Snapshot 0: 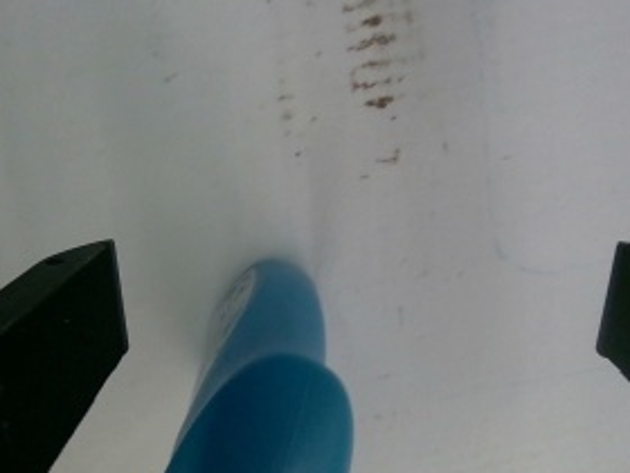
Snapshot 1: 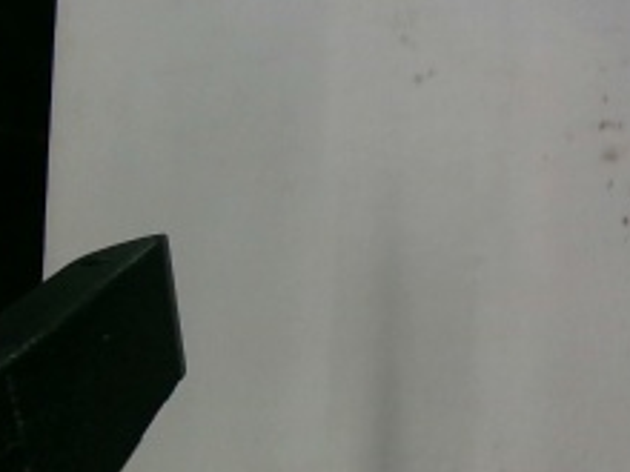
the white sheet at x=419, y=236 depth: 199 mm
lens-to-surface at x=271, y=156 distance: 209 mm
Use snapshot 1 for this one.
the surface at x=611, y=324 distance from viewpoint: 187 mm
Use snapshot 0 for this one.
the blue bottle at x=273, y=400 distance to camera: 141 mm
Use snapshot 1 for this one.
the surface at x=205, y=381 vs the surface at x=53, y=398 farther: the surface at x=205, y=381
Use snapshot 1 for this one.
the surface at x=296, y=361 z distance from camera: 200 mm
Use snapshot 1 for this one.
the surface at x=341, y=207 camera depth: 203 mm
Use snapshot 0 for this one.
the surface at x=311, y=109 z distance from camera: 279 mm
